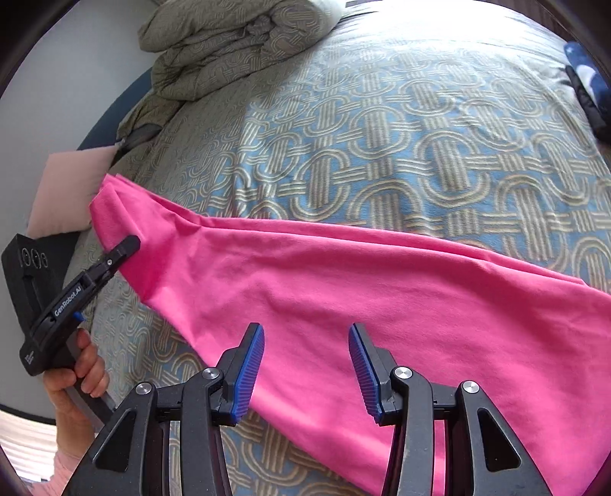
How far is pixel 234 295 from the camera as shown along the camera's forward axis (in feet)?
0.691

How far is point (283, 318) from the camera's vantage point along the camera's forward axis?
0.180 metres

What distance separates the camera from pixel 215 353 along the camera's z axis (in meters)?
0.198

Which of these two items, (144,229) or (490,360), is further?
(144,229)

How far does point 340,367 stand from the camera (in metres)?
0.147

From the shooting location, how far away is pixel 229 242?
234 millimetres

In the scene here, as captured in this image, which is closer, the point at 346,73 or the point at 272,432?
the point at 272,432

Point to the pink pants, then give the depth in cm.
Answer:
[344, 290], 16.5 cm

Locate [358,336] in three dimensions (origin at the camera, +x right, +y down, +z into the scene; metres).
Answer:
(0.023, 0.031, 0.104)

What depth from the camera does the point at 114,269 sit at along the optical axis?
6.40 inches

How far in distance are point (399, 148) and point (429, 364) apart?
18.3cm

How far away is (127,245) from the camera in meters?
0.173

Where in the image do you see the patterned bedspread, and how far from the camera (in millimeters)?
(401, 134), 192 millimeters

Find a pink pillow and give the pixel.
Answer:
[73, 191]

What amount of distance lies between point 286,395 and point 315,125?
0.293 meters

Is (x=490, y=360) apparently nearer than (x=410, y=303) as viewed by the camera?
Yes

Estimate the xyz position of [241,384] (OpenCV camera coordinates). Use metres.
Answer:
(-0.024, 0.042, 0.077)

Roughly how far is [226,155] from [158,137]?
1.778 feet

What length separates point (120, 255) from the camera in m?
0.163

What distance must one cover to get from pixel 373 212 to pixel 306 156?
0.386ft
